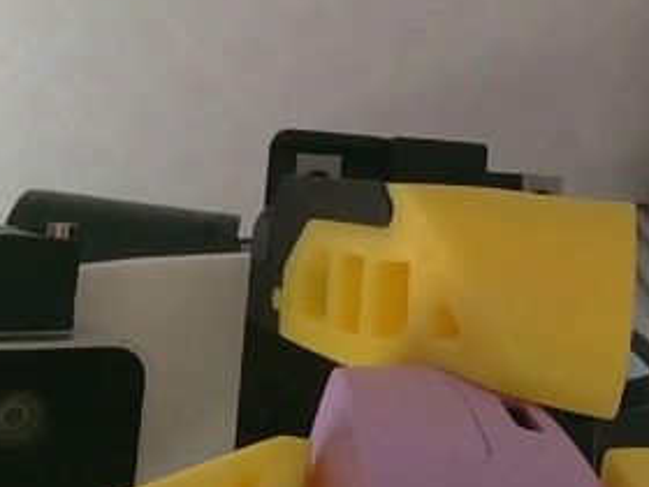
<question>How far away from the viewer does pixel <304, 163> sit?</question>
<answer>7 inches</answer>
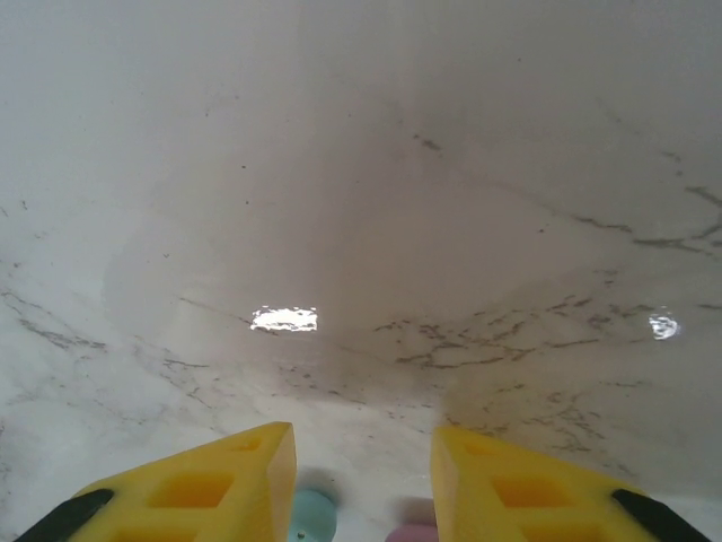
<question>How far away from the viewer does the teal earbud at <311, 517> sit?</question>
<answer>4 inches</answer>
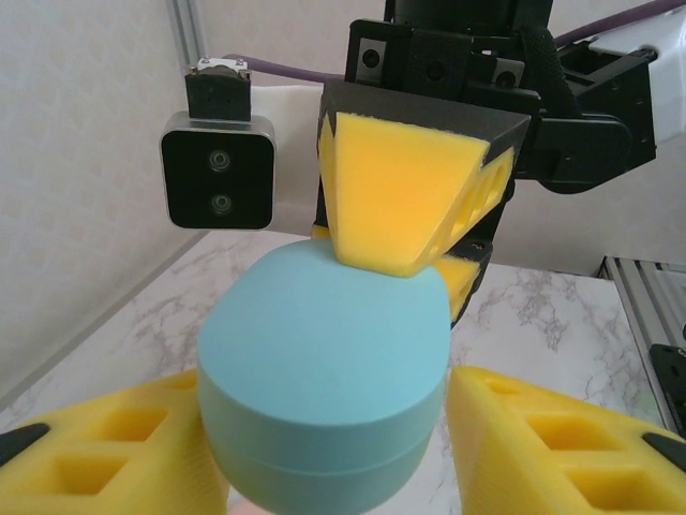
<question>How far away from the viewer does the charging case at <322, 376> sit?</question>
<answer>2 inches</answer>
